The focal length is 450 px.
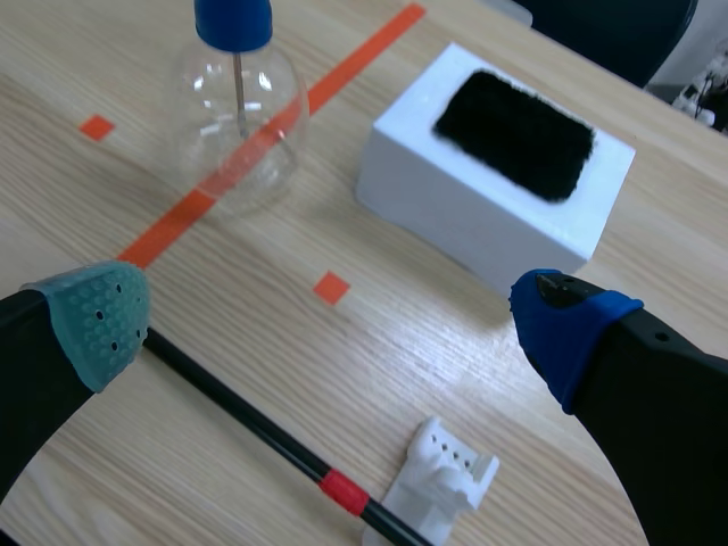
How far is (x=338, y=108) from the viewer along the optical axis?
381 mm

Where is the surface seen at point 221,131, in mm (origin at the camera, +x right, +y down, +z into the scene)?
(-87, -81, 258)

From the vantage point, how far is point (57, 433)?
23.9 centimetres

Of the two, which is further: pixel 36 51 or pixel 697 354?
pixel 36 51

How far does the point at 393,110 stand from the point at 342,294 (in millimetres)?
125

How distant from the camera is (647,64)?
51.8cm

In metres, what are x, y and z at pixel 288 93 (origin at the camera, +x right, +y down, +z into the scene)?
(-0.050, -0.108, 0.270)

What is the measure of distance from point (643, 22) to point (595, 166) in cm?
34.3

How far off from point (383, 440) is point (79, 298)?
0.215m

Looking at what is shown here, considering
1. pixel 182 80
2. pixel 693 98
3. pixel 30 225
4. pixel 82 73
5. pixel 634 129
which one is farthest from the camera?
pixel 693 98

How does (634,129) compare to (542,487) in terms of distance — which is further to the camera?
(634,129)

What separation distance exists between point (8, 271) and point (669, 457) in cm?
34.2

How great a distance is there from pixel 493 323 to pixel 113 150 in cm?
30.4

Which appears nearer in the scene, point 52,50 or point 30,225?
point 30,225

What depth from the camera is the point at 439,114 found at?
28.9cm

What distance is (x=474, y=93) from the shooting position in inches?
11.68

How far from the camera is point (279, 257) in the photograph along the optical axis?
310mm

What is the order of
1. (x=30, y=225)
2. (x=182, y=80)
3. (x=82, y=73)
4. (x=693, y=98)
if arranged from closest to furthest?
1. (x=182, y=80)
2. (x=30, y=225)
3. (x=82, y=73)
4. (x=693, y=98)

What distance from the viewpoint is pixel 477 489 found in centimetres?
21.1

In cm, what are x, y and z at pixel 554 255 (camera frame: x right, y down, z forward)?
(11.1, -0.9, 26.9)

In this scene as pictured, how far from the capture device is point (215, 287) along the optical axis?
292 mm

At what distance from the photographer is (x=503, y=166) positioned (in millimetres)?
275

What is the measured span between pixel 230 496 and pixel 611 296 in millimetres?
232
